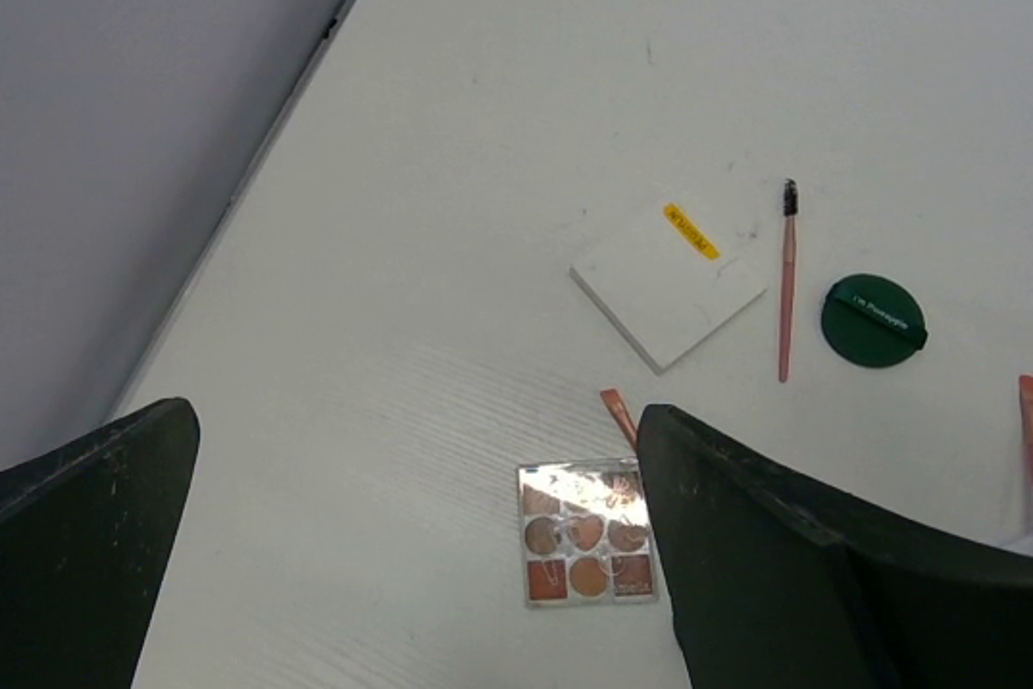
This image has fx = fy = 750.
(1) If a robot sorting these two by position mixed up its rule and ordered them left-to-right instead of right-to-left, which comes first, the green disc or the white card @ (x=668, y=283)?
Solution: the white card
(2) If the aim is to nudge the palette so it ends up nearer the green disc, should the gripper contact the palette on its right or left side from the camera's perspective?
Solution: left
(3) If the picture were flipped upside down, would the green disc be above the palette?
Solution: no
